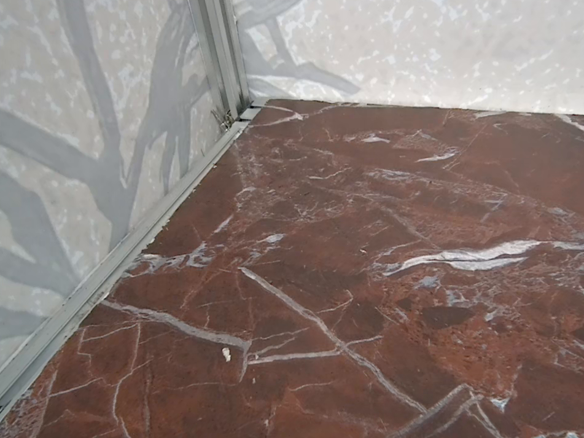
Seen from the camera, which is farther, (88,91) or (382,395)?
(88,91)

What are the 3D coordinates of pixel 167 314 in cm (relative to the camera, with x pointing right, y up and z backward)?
(-7.4, -5.5, -25.0)

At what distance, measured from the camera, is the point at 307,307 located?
9.41 inches

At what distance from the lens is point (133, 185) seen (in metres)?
0.402

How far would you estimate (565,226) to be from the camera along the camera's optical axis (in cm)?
25.9

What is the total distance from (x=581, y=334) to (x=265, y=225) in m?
0.202

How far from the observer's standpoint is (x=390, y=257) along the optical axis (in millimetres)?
261

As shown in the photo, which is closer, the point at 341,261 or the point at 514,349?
the point at 514,349

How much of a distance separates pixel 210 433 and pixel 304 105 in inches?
12.80

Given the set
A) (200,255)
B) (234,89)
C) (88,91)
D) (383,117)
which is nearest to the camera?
(200,255)

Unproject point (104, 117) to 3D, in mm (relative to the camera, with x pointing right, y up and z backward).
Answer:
(-157, 77, -369)

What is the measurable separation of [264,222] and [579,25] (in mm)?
311

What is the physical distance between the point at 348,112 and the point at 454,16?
123 mm

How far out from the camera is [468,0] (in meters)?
0.382

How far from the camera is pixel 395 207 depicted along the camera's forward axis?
0.975ft

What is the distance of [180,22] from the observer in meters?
0.440

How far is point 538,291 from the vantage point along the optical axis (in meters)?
0.223

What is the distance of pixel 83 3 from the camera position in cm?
34.4

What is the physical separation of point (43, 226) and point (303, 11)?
0.307 meters

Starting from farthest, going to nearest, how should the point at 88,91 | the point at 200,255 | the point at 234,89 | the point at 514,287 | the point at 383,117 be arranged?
the point at 234,89
the point at 383,117
the point at 88,91
the point at 200,255
the point at 514,287

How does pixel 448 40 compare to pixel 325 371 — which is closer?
pixel 325 371

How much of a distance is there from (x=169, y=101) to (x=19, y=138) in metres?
0.160

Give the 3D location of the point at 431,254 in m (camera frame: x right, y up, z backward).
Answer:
(0.089, -0.022, -0.257)
